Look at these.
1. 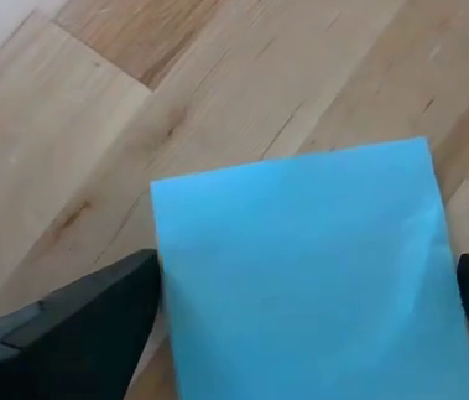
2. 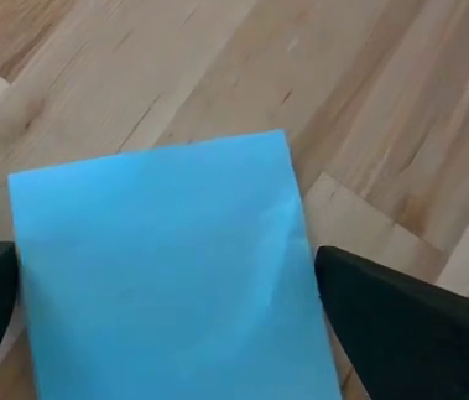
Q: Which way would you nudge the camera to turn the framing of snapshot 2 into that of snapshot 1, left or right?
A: left
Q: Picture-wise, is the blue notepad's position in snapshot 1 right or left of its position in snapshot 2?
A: right
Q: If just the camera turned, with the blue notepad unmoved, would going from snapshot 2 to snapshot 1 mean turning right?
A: no
